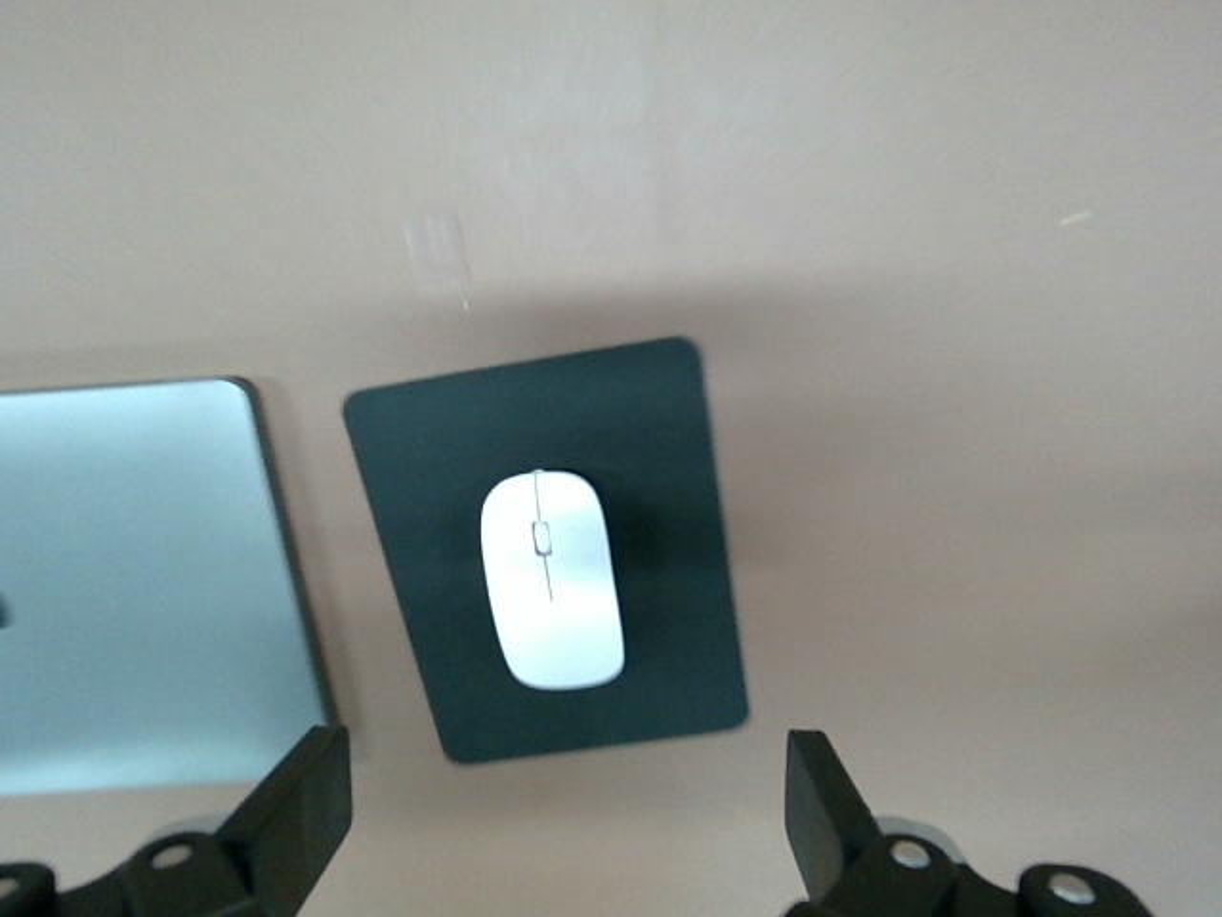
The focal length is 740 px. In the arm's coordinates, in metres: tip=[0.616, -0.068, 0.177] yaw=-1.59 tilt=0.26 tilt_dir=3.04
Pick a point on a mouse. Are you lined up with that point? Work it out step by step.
Mouse: at (552, 579)
Spot straight below the gripper: (602, 463)
Offset right in the image ≈ -0.025 m
Offset up in the image ≈ -0.056 m
Image right, in the arm's axes = (cos(yaw), sin(yaw)) = (cos(-1.59), sin(-1.59)) = (-0.019, -1.000)
Image up, in the arm's axes = (-sin(yaw), cos(yaw)) = (1.000, -0.019)
Move = offset right · image right + offset up · image up = -0.025 · (-0.019, -1.000) + (-0.056) · (1.000, -0.019) = (-0.056, 0.026) m
Goal = tip + move = (0.616, -0.068) + (-0.056, 0.026) = (0.560, -0.042) m
Length of the move = √((-0.056)² + 0.026²) = 0.062 m
Lined up (within 0.02 m)? 0.062 ≥ 0.02, so no
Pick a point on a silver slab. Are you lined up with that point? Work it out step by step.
Silver slab: at (136, 572)
Spot straight below the gripper: (602, 463)
Offset right in the image ≈ -0.223 m
Offset up in the image ≈ -0.048 m
Image right, in the arm's axes = (cos(yaw), sin(yaw)) = (cos(-1.59), sin(-1.59)) = (-0.019, -1.000)
Image up, in the arm's axes = (-sin(yaw), cos(yaw)) = (1.000, -0.019)
Move = offset right · image right + offset up · image up = -0.223 · (-0.019, -1.000) + (-0.048) · (1.000, -0.019) = (-0.044, 0.224) m
Goal = tip + move = (0.616, -0.068) + (-0.044, 0.224) = (0.572, 0.156) m
Length of the move = √((-0.044)² + 0.224²) = 0.228 m
Lined up (within 0.02 m)? 0.228 ≥ 0.02, so no
